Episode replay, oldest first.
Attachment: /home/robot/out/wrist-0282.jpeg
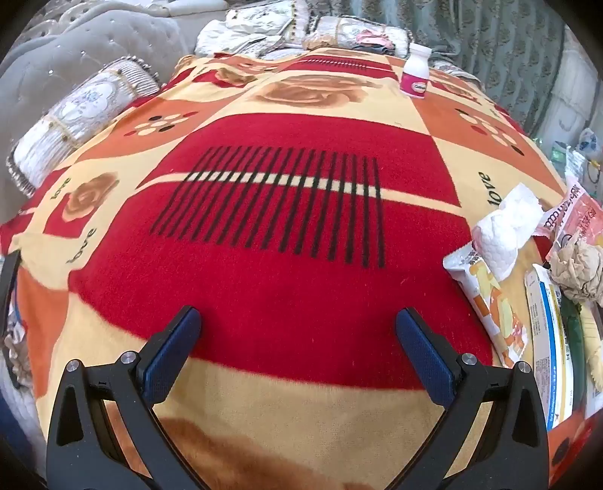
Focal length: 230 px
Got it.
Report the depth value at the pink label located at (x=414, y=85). about 283 mm
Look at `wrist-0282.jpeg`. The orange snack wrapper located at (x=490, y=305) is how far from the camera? about 91 mm
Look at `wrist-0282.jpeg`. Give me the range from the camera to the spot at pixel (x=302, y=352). about 98 mm
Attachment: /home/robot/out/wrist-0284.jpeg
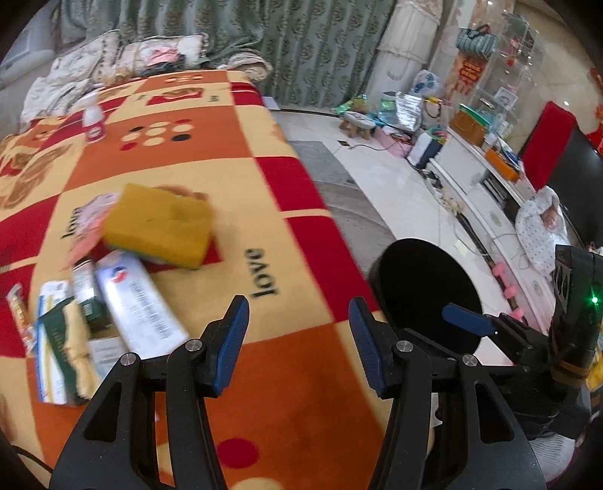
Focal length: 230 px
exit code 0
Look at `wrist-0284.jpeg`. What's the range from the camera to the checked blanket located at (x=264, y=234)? about 250 mm
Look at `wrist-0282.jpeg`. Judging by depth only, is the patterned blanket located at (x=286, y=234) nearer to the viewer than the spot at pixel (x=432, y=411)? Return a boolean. false
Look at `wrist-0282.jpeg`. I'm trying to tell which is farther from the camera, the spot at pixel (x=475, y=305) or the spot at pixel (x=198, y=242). the spot at pixel (x=198, y=242)
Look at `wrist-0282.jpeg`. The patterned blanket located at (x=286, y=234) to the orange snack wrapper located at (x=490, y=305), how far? about 125 mm
